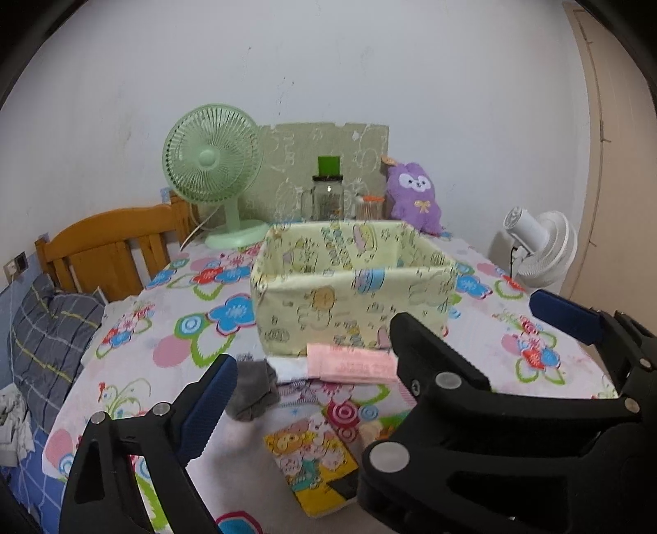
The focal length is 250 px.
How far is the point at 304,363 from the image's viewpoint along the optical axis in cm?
23.0

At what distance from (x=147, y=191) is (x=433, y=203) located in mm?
836

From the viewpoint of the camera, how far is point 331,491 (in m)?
0.120

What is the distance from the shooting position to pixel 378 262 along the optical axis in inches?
14.37

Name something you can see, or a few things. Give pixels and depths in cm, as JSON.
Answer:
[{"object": "grey sock", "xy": [253, 390], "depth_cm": 18.2}]

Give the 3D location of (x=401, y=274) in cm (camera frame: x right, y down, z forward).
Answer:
(6.1, -1.1, 21.4)

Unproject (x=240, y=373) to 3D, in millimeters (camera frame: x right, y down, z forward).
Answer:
(-74, 71, 191)

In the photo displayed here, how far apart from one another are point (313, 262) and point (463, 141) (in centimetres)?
66.5

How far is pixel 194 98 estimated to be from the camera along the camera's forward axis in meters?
0.482

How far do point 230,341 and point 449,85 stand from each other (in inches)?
34.04

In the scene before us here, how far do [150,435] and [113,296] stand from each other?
40.38 inches

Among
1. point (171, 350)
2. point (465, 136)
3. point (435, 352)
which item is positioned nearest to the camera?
point (435, 352)

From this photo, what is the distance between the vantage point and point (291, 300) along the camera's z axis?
0.690ft

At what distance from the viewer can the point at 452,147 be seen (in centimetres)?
63.0

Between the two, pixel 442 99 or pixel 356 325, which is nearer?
pixel 356 325

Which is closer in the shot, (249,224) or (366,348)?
(366,348)

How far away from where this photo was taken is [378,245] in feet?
1.162

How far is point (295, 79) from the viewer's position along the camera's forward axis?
19.75 inches
